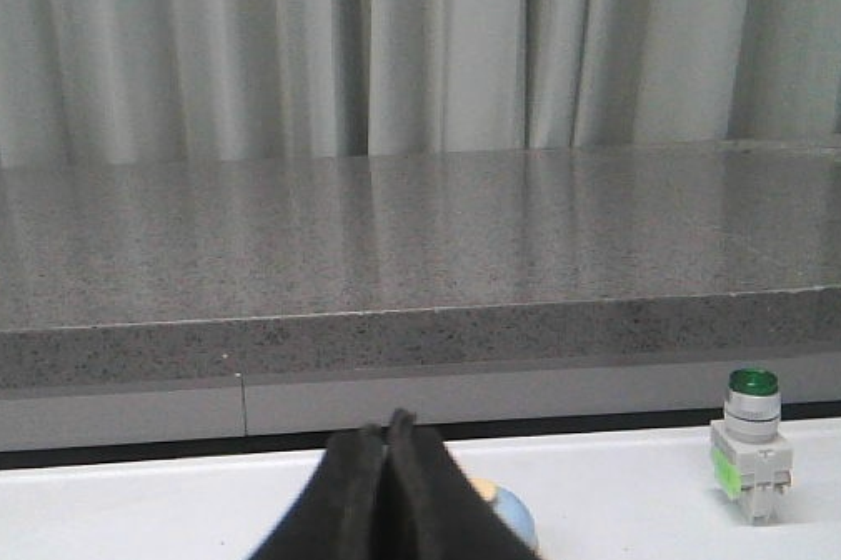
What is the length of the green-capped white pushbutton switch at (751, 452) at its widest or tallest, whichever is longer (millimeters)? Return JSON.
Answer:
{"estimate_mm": 85}
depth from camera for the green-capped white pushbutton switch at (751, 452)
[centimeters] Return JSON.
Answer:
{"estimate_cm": 43.4}
